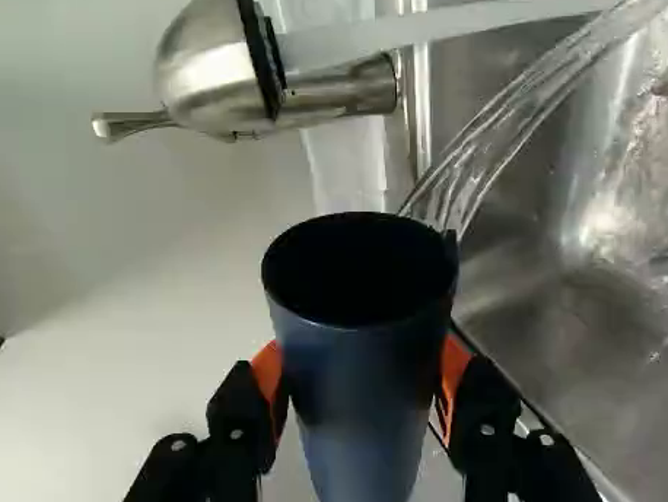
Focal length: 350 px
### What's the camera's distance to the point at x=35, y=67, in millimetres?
About 364 mm from the camera.

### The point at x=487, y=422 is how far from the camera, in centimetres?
The camera is 11.6 cm from the point at x=487, y=422.

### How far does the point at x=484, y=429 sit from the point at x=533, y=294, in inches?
About 14.1 in apart.

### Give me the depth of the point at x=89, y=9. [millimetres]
About 360 mm from the camera.

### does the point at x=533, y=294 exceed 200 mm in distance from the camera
Yes.

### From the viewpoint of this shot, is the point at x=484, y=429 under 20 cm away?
Yes.

